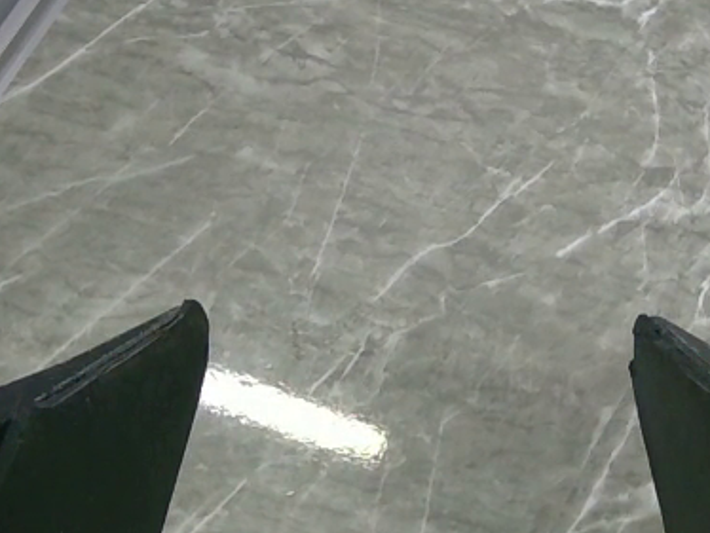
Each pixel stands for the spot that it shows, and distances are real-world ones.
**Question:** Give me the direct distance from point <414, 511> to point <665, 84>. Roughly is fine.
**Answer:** 295 mm

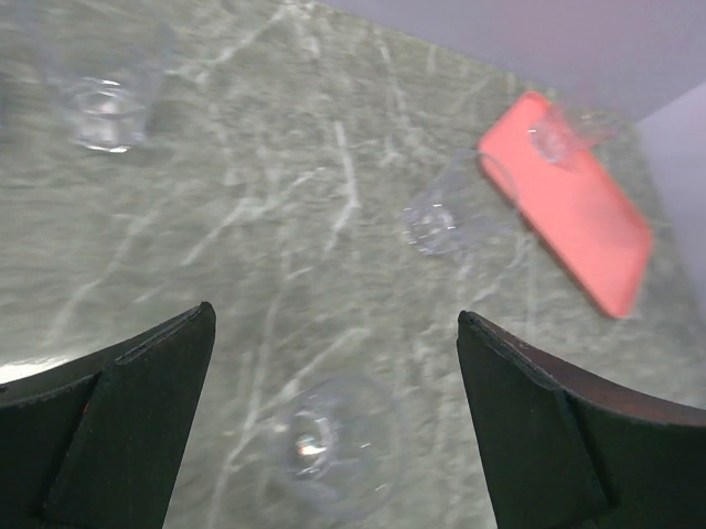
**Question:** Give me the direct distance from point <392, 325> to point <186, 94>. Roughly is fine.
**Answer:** 283 mm

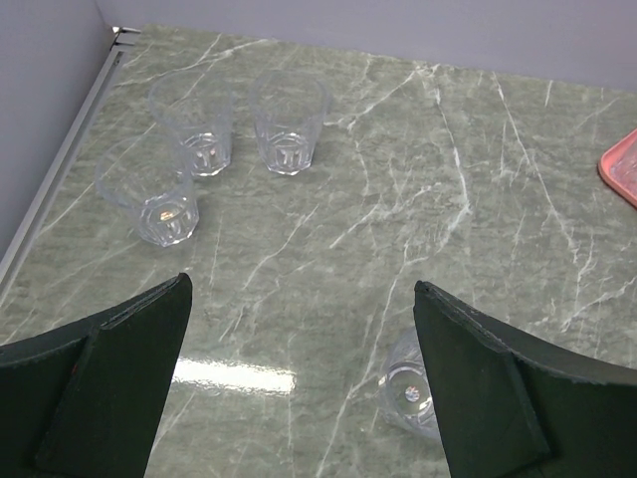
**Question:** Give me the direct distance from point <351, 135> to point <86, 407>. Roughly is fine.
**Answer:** 467 mm

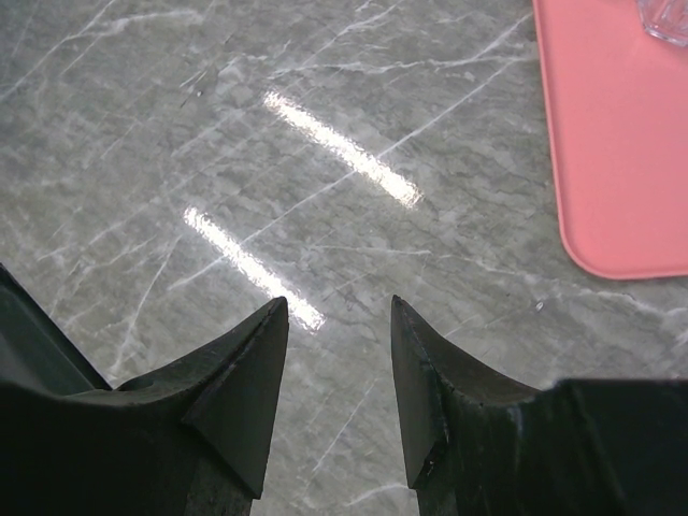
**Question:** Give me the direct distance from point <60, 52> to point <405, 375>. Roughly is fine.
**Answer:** 498 mm

